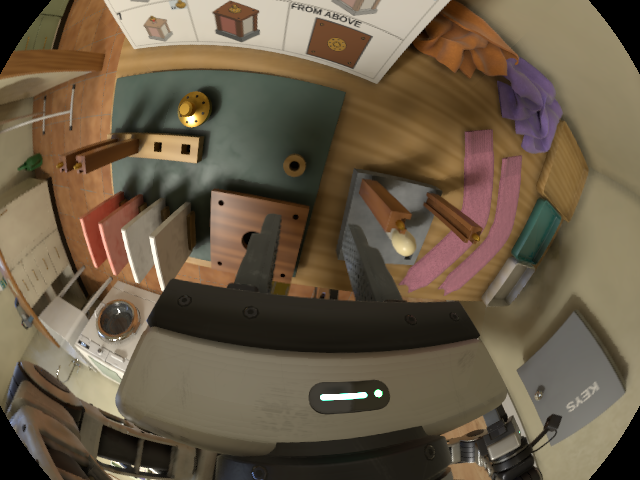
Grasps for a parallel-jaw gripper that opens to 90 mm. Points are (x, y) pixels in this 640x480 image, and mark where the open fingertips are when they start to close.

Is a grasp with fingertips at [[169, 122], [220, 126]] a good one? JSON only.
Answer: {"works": false, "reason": "slips"}

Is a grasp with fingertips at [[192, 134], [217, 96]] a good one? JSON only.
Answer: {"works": false, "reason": "slips"}

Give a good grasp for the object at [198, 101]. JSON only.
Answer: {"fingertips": [[185, 129], [208, 90]]}

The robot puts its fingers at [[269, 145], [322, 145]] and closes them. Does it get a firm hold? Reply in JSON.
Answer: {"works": false, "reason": "misses"}

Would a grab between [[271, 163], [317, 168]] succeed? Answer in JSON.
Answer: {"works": true}

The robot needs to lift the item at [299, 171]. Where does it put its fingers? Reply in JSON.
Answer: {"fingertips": [[277, 160], [311, 166]]}

